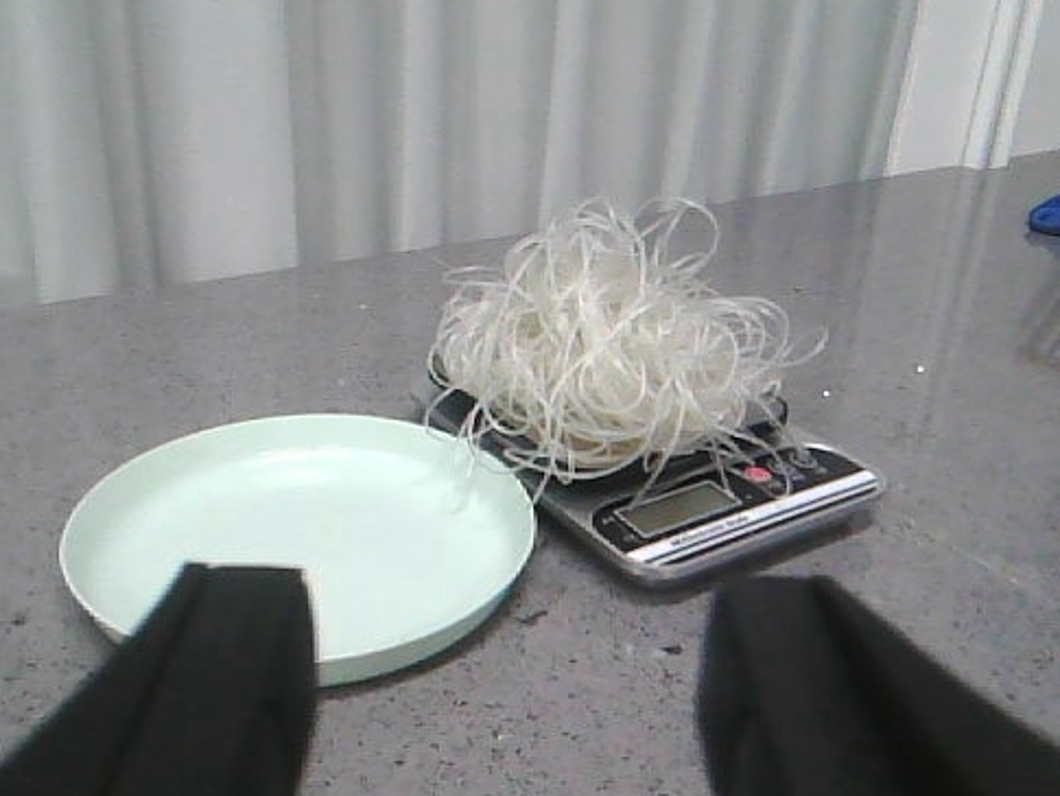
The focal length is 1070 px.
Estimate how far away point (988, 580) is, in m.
0.451
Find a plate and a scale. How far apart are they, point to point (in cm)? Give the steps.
Plate: at (407, 528), depth ≈ 46.0 cm
Scale: at (713, 517), depth ≈ 44.6 cm
Gap across the image ≈ 12.9 cm
Depth gap = 46.0 - 44.6 = 1.4 cm
Straight-line distance = sqrt(gap across the image^2 + depth gap^2) = sqrt(12.9^2 + 1.4^2) = 13.0 cm
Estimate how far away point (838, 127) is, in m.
1.090
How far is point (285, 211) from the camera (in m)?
0.781
